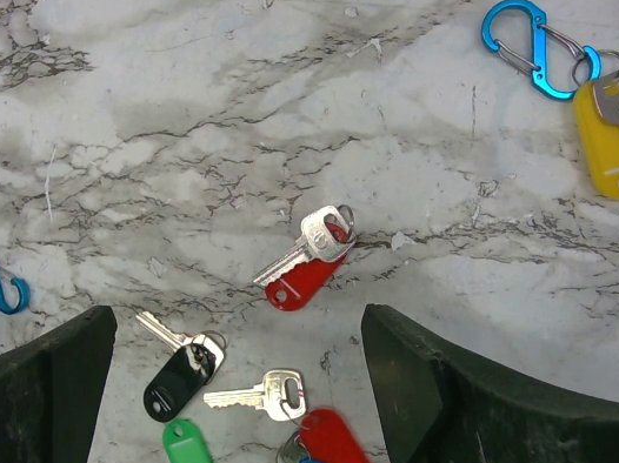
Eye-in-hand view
Q: To help someone find the red-tagged key @ (331, 443), should I tell them to look right of the yellow-tagged key @ (603, 107) in the image?
[A] no
[B] yes
A: A
Q: Suppose the black-tagged key @ (190, 367) leans over sideways onto the yellow-tagged key @ (603, 107). Which side of the black-tagged key @ (190, 367) should be propped, left or right, camera's view?
[A] left
[B] right
A: B
Q: Sweeping the red-tagged key @ (331, 443) farther from the black-tagged key @ (190, 367): fingers go on which side of the red-tagged key @ (331, 443), left or right, in the camera view?
[A] left
[B] right
A: A
